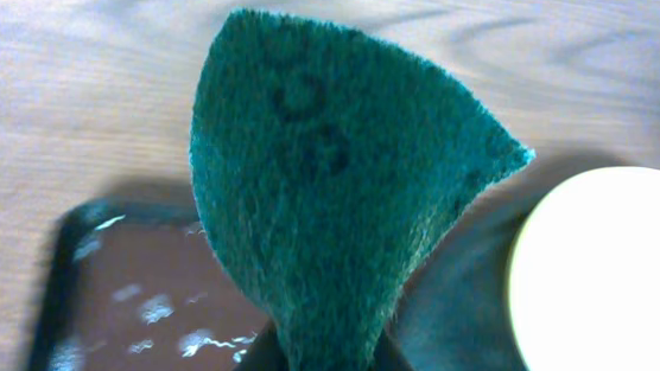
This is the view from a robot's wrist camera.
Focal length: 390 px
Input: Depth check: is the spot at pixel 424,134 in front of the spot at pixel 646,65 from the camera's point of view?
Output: Yes.
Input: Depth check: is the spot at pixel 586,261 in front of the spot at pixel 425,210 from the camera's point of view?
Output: No.
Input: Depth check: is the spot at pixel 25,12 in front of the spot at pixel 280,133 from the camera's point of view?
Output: No.
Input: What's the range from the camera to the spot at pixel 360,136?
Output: Approx. 6.4 centimeters.
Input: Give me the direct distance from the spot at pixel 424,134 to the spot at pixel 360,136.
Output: Approx. 1.2 centimeters.
